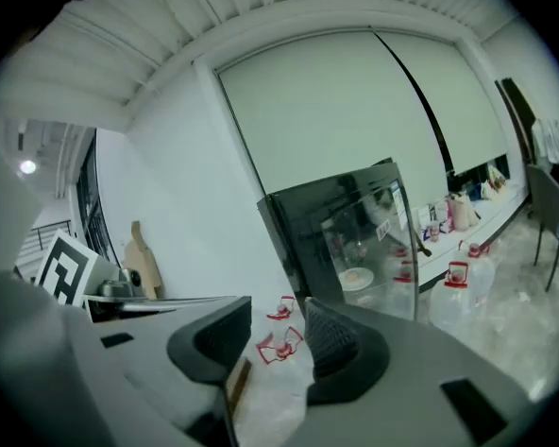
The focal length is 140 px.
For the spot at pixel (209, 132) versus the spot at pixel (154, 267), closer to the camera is the spot at pixel (209, 132).
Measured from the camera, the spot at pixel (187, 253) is 1.084m away.
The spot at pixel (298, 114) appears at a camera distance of 0.943m.
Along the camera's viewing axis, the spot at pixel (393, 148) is 0.876m out.
